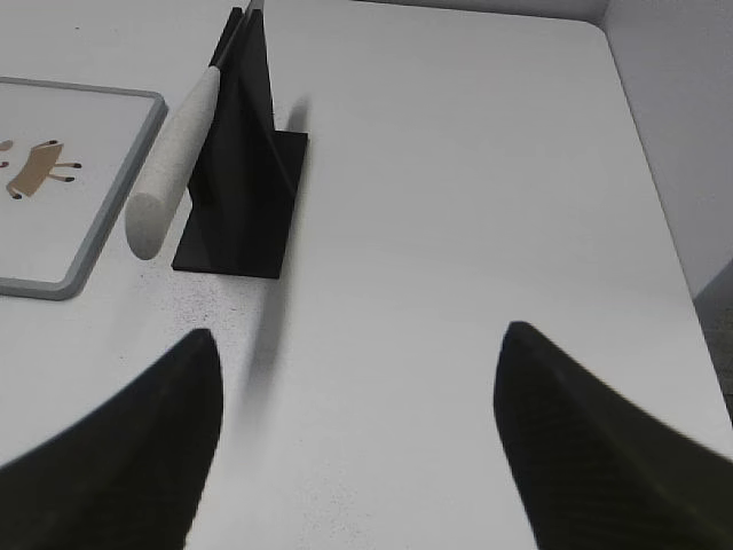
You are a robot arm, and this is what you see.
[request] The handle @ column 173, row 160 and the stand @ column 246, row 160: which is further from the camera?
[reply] stand
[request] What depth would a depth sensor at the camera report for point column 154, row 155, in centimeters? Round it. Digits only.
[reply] 27
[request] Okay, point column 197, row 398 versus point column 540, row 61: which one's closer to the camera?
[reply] point column 197, row 398
